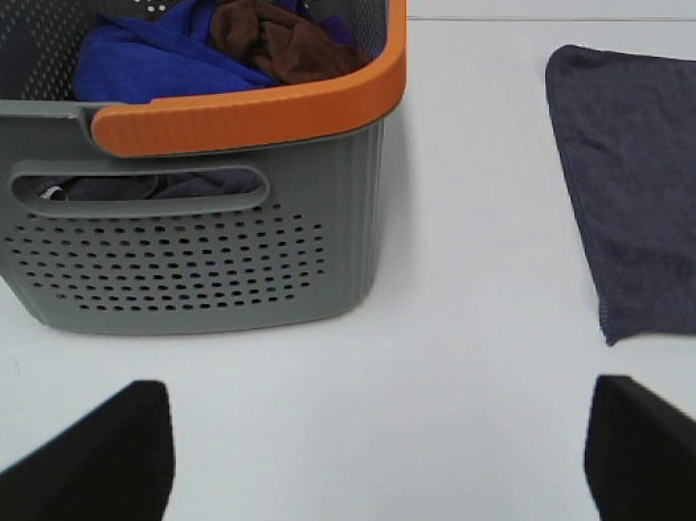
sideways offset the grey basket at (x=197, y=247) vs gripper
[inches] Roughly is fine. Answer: 4 in left.
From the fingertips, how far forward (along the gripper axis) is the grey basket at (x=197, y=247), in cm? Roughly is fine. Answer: 23 cm.
